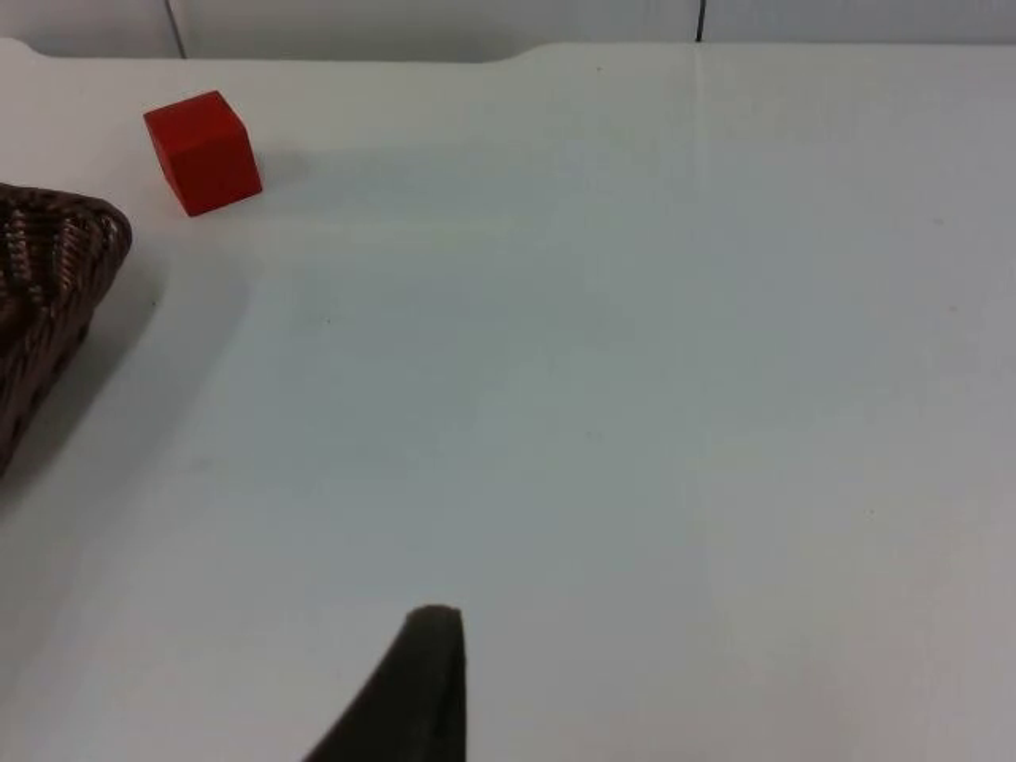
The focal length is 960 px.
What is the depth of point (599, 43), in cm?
72.8
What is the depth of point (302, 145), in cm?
65.5
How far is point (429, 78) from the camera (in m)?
0.704
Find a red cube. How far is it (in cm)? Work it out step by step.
Location: (200, 151)
Edges: (186, 99), (224, 205)
Apparent size = √((224 - 186)² + (205 - 99)²) = 113 px
Real size ≈ 6.7 cm
Depth = focal length × real size / apparent size = 960 × 6.7 / 113 = 56.9 cm
